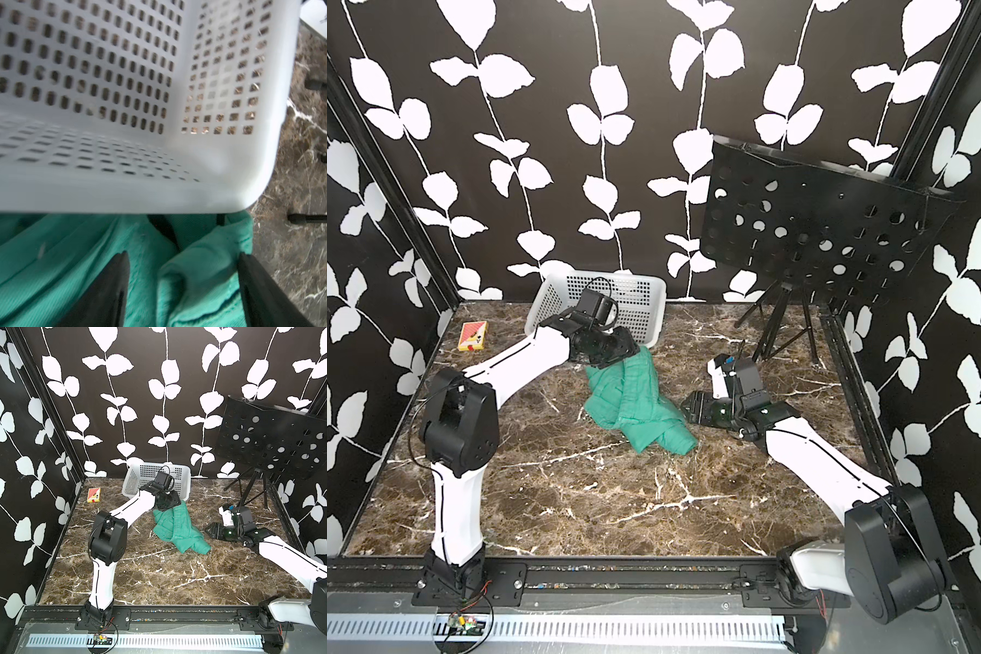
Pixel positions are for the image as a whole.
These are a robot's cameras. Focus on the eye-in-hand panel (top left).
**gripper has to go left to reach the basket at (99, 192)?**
yep

